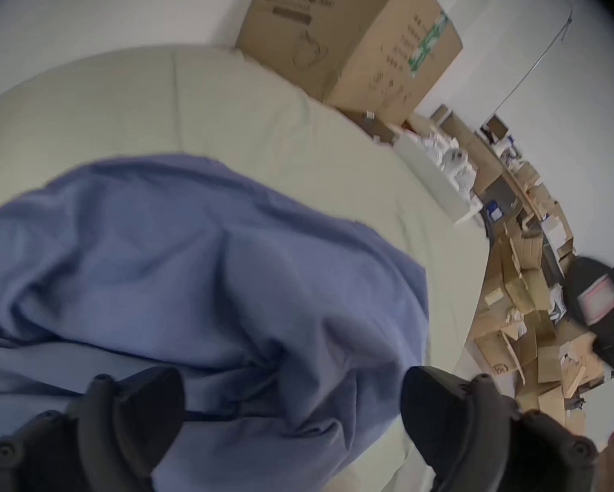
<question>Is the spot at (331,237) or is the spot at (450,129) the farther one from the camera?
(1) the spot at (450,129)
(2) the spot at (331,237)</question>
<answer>1</answer>
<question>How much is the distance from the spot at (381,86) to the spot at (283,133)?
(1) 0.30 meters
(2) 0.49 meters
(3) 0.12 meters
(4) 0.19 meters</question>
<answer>2</answer>
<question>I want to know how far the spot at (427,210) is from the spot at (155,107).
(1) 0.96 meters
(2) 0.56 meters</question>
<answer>2</answer>
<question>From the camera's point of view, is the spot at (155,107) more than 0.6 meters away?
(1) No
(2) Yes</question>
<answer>1</answer>
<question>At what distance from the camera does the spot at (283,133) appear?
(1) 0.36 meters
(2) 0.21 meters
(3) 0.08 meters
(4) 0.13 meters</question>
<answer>1</answer>
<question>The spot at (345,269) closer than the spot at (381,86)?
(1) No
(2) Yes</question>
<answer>2</answer>
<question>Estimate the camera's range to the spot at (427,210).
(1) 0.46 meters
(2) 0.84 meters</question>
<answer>1</answer>
